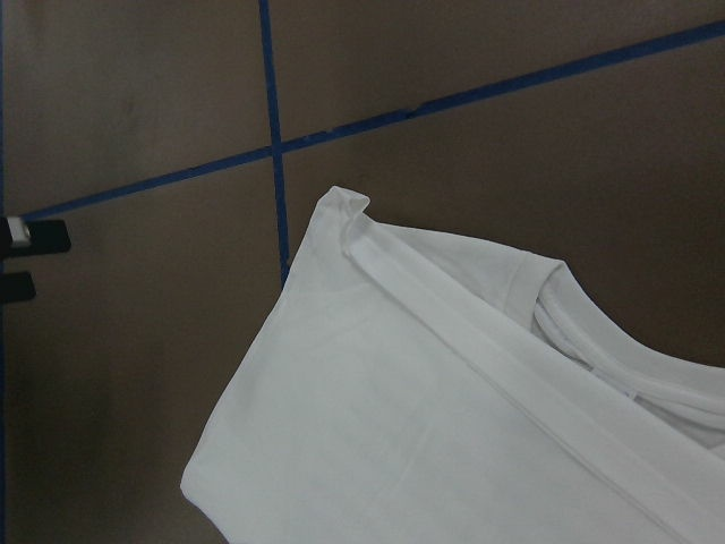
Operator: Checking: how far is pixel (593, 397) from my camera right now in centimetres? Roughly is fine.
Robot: ~35 centimeters
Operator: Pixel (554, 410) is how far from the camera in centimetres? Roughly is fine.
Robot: ~36 centimeters
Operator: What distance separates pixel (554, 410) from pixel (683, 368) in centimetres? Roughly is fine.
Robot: ~8 centimeters
